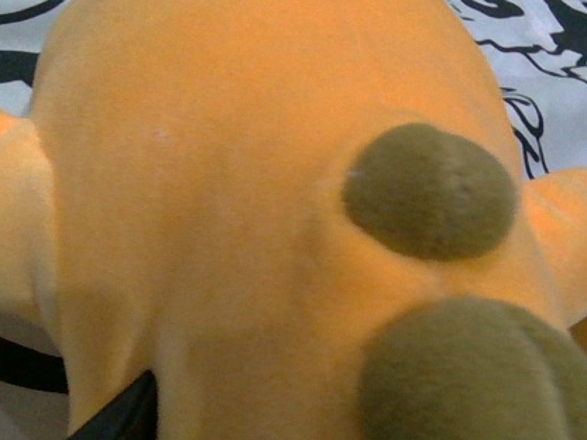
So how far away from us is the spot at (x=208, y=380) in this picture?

Its depth is about 7.2 cm.

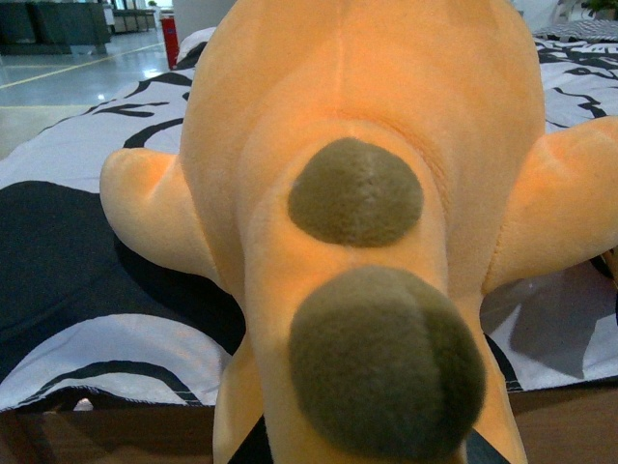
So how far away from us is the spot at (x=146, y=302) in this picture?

Its depth is about 16.3 cm.

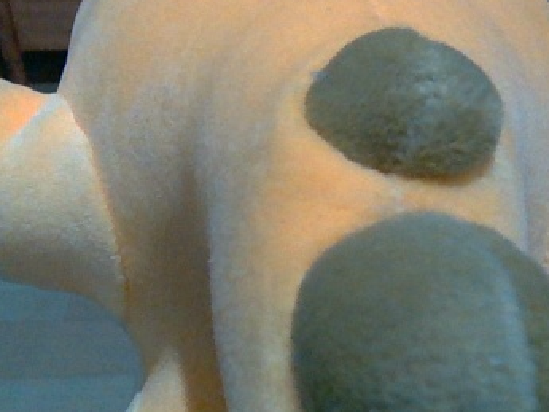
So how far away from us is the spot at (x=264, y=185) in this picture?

Its depth is about 6.5 cm.

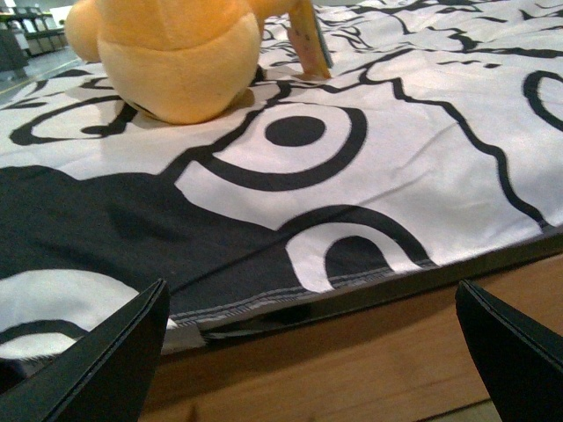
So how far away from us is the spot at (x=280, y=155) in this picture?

Its depth is about 18.4 cm.

